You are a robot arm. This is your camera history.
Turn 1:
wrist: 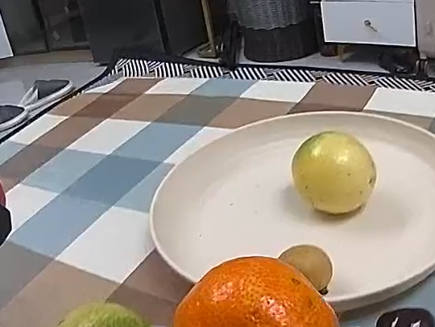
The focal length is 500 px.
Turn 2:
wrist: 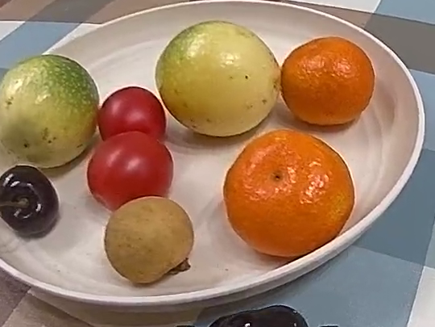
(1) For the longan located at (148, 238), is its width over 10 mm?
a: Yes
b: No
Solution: a
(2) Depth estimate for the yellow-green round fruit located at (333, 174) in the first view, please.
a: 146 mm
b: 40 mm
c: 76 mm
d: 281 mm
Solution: d
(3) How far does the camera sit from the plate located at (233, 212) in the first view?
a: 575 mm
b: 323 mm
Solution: b
